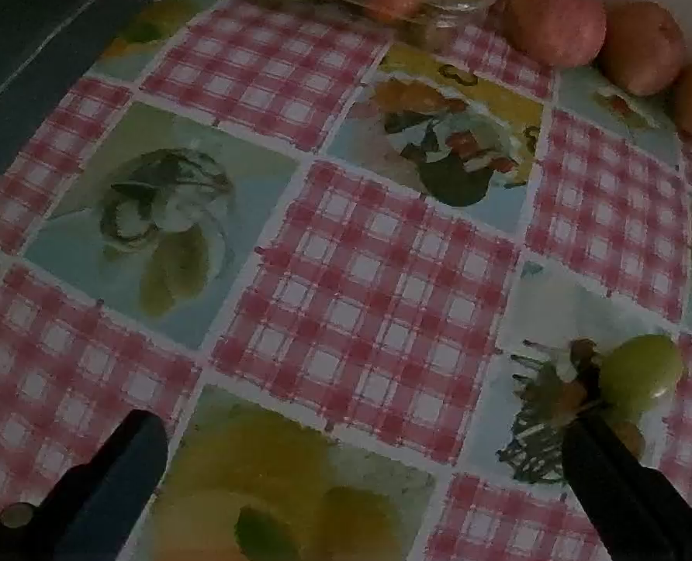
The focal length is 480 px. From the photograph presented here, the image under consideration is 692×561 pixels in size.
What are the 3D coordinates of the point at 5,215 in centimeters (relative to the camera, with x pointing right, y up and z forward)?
(-19.3, 3.5, 21.7)

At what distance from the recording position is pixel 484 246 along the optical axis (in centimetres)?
24.7

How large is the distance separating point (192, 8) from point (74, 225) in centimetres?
18.2

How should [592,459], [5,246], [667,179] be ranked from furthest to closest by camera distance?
[667,179] → [5,246] → [592,459]

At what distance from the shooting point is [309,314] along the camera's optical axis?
0.731 feet

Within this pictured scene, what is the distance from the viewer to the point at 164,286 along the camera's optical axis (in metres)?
0.217

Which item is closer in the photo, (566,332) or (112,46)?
(566,332)

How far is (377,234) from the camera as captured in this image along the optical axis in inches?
9.51

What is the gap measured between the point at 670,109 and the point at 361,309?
33.0 centimetres

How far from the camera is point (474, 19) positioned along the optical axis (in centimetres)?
32.6

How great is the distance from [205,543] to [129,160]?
19.9 cm

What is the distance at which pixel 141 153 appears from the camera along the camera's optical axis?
24.1 centimetres

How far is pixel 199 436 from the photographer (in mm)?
195

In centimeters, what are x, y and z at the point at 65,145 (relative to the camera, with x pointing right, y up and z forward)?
(-16.6, 7.9, 23.8)

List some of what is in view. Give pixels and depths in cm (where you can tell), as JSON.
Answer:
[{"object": "green fruit", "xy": [641, 370], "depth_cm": 19.9}, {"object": "clear container", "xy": [415, 1]}, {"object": "counter", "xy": [376, 256], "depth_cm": 23.7}]

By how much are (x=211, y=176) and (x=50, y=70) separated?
0.525ft

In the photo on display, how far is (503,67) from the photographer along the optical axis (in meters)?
0.307

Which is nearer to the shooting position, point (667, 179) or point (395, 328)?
point (395, 328)
